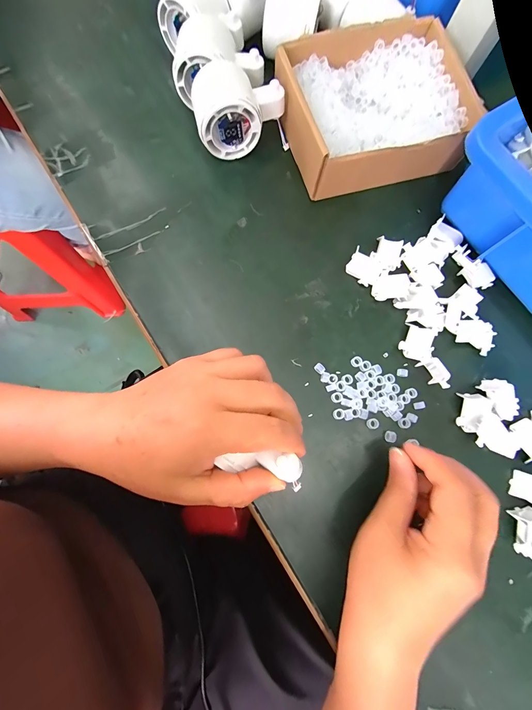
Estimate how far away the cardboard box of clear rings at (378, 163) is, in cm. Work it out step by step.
Edge pixels: (282, 126), (473, 84)
Physical size ≈ 19.3 cm
Size in the image = √((473 − 282)² + (126 − 84)²) = 196 px
Focal length ≈ 300 px
Distance from the camera = focal length × physical size / size in the image = 300 × 19.3 / 196 = 29.5 cm
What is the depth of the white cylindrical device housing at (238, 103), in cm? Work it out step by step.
Edge pixels: (227, 61), (227, 161)
Physical size ≈ 9.5 cm
Size in the image = 161 − 61 = 100 px
Distance from the camera = focal length × physical size / size in the image = 300 × 9.5 / 100 = 28.5 cm
